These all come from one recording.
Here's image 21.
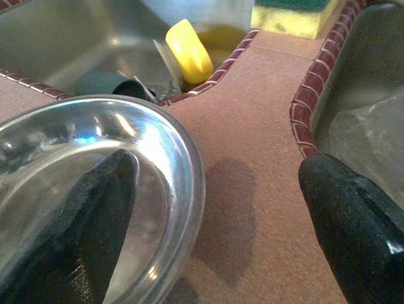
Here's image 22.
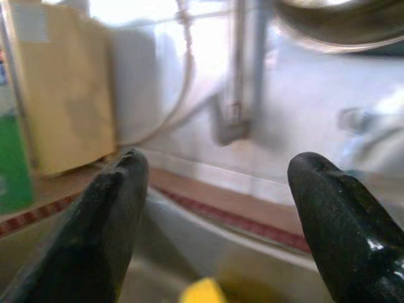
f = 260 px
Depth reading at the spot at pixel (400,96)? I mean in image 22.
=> Approx. 20.8 centimeters
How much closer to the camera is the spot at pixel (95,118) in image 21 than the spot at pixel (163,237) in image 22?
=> 24.4 centimeters
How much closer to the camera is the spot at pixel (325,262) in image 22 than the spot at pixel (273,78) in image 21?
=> 13.7 centimeters
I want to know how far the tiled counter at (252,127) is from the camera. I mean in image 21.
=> Approx. 17.6 centimeters
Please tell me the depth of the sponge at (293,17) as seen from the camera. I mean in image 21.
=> Approx. 24.0 centimeters
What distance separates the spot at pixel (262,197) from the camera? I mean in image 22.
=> Approx. 39.4 centimeters
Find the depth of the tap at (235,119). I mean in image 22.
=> Approx. 34.1 centimeters
